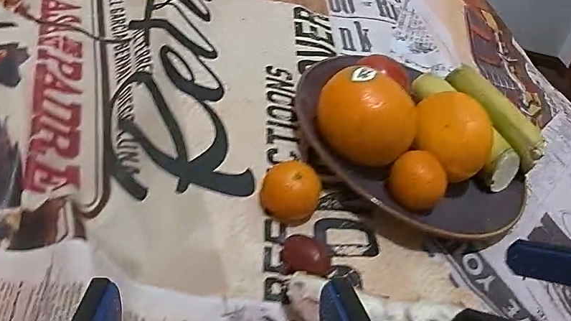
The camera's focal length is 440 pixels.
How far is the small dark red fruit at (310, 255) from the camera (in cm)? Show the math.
Real size ≈ 2.8 cm
Endpoints: (280, 253), (331, 257)
Apparent size = √((331 - 280)² + (257 - 253)²) = 51 px
Depth = focal length × real size / apparent size = 440 × 2.8 / 51 = 24.2 cm
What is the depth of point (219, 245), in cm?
23.7
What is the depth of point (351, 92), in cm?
25.4
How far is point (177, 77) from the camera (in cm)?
32.2
